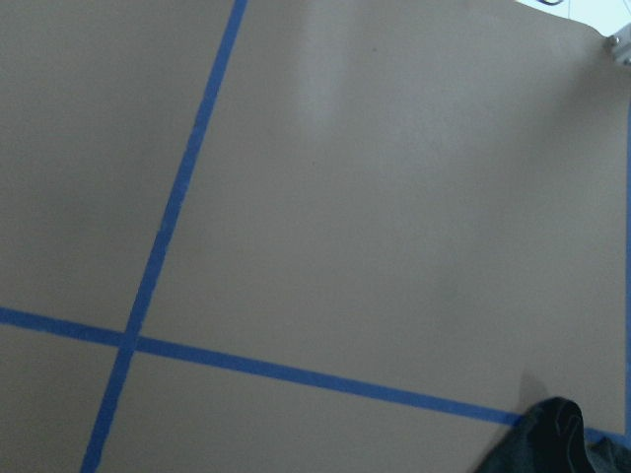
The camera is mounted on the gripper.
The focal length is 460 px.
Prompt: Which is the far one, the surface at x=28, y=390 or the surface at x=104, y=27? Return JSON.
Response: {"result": "surface at x=104, y=27"}

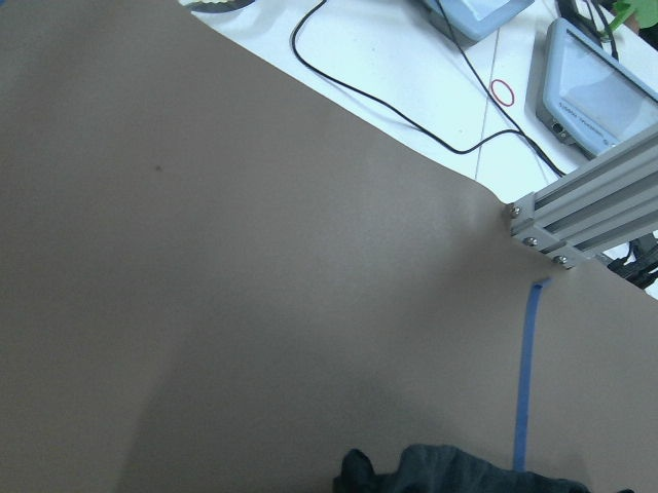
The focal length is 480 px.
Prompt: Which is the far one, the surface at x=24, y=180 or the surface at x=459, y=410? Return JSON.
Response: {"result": "surface at x=459, y=410"}

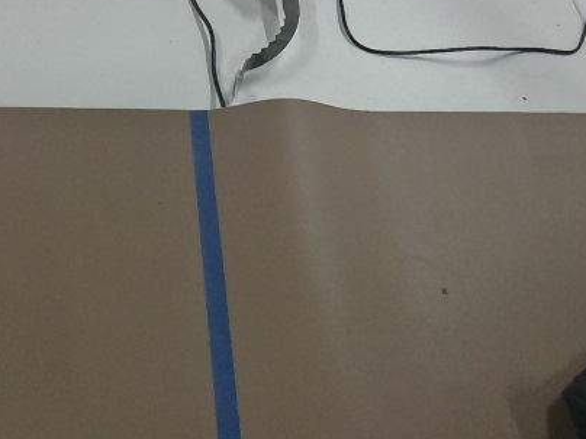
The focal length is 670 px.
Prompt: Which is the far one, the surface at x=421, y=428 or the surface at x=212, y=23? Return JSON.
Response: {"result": "surface at x=212, y=23"}

